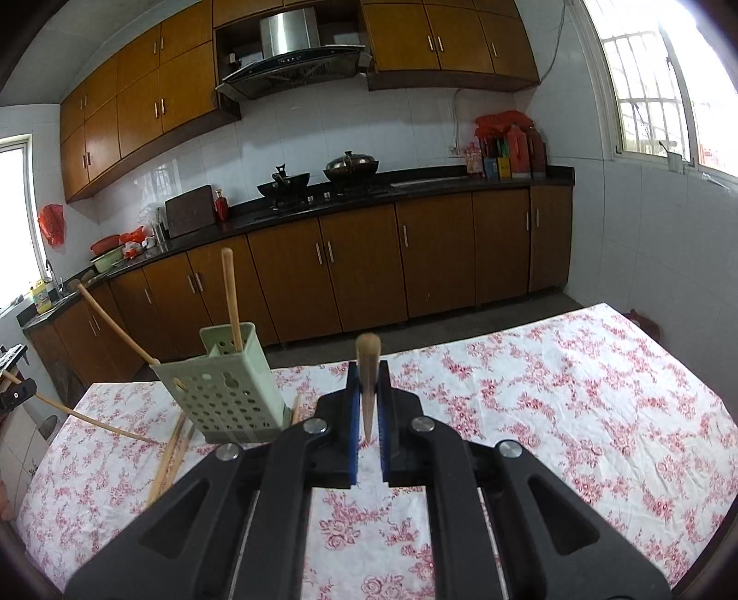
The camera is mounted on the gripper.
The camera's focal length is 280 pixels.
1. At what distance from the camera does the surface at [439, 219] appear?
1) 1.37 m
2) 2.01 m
1)
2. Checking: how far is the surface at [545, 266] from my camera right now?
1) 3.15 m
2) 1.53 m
2)
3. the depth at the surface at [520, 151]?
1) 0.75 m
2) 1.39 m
2)
